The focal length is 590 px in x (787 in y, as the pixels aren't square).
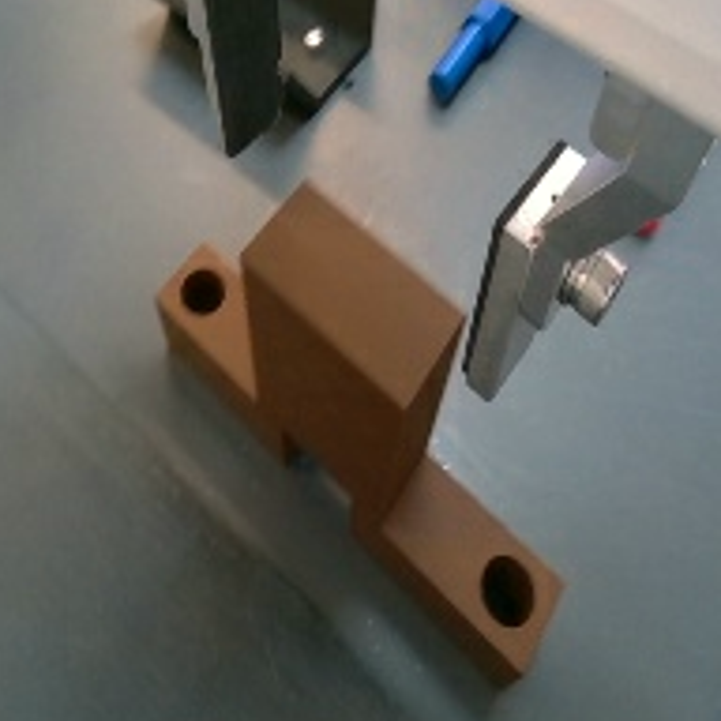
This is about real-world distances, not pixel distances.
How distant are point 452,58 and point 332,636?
9.68 inches

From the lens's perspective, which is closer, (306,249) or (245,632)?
(306,249)

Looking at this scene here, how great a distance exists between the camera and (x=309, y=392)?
7.41 inches

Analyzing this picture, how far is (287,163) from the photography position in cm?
31.9

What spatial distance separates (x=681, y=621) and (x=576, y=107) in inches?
8.76

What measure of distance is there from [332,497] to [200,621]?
0.075 meters

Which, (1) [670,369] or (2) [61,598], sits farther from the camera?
(1) [670,369]

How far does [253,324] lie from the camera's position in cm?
18.8

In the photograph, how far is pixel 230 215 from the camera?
0.991 ft

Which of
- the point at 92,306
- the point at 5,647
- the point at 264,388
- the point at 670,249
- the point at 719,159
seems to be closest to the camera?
the point at 5,647

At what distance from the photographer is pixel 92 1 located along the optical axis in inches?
14.28

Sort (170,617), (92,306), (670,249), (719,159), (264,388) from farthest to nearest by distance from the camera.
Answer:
(719,159), (670,249), (92,306), (264,388), (170,617)

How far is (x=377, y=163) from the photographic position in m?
0.324

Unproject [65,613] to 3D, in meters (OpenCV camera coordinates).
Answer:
(-0.084, 0.054, 0.163)

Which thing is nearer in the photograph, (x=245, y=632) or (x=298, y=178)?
(x=245, y=632)

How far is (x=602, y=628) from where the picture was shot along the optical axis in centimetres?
23.5

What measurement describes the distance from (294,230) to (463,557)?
0.106 m

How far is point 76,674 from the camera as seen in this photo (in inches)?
5.98

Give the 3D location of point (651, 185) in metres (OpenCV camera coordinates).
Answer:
(0.044, -0.020, 0.091)

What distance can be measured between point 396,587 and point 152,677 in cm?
10.2

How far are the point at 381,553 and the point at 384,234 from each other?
0.130 meters

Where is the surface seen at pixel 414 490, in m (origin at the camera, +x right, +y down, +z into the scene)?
(0.020, 0.036, 0.219)

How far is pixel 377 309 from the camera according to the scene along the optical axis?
164mm
